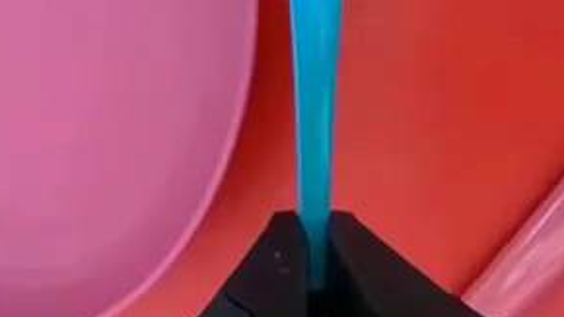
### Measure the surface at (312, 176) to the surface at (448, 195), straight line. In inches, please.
4.1 inches

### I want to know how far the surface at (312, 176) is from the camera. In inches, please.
3.9 inches

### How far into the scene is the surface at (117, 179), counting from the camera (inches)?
8.6 inches

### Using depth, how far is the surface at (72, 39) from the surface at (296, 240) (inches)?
6.1 inches

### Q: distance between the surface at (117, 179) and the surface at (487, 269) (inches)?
4.9 inches

